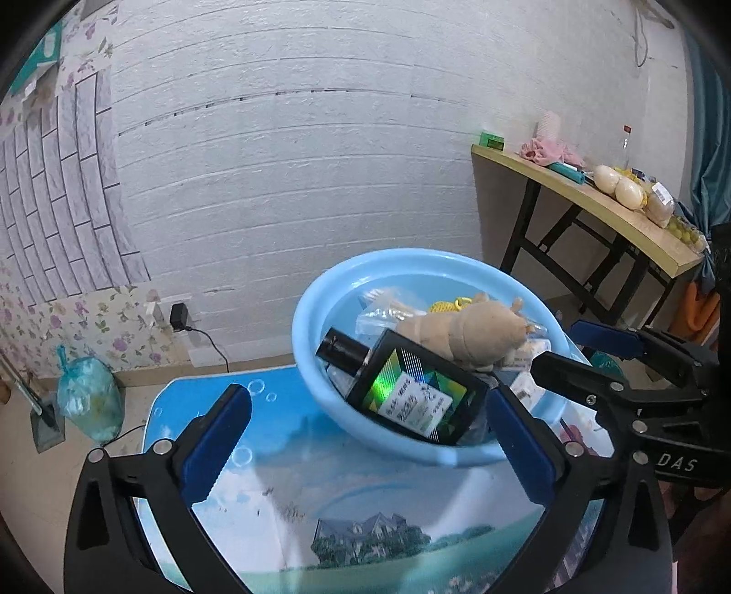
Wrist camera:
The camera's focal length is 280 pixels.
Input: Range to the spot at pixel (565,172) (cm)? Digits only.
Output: 48.2
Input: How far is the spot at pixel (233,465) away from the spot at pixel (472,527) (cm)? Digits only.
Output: 22.1
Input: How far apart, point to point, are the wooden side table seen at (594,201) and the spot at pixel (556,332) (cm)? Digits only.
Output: 31.4
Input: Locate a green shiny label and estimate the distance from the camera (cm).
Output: (411,397), 17.7 cm
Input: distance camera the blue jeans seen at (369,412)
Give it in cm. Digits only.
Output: Not in view
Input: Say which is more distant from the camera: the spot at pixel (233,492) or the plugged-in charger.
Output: plugged-in charger
